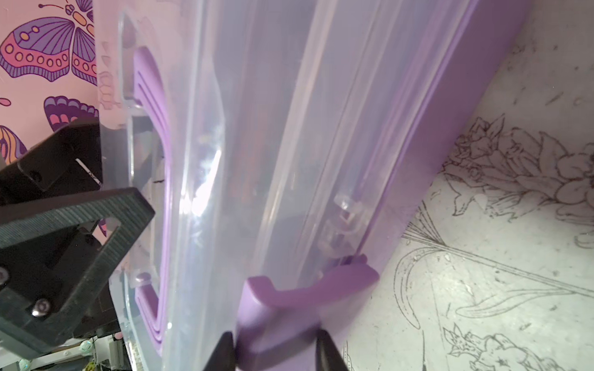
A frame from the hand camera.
How far off is the purple latch located at x=283, y=329 from whoever took this picture? No need to be exact.
9 cm
How far off is point x=464, y=204 from whoever took this picture? No need to be exact.
14 cm
How far off is point x=297, y=322 from whoever took this picture? No need to be exact.
9 cm
How far off is point x=556, y=1 from whoever took this picture? No need to be exact.
11 cm
How far off is point x=450, y=206 from whoever took this picture? No need to be exact.
15 cm
How far off is point x=50, y=31 from whoever took this picture? No need to be exact.
48 cm
Determine the distance from the purple latch located at x=283, y=329 to point x=50, y=31. No need to be exact.
67 cm
What's the camera depth reading for point x=506, y=109? No need to be exact.
13 cm
